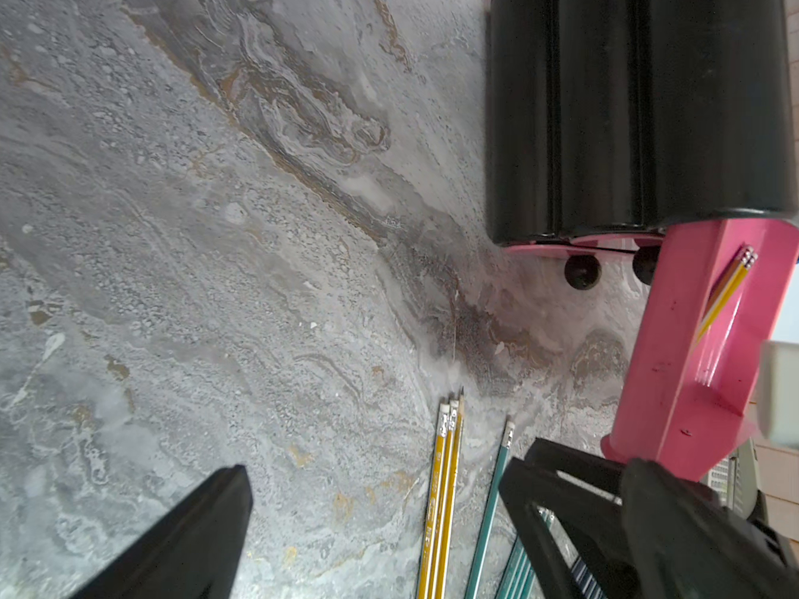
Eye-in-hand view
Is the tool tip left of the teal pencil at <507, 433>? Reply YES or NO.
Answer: YES
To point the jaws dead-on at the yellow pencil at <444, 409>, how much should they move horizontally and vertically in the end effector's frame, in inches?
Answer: right 0.2 / down 5.0
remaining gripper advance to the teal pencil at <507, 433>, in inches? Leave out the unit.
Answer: 6.3
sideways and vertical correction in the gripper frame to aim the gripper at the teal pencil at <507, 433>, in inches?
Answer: right 2.3 / down 6.9
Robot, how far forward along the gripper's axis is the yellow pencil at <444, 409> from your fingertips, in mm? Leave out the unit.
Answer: 139
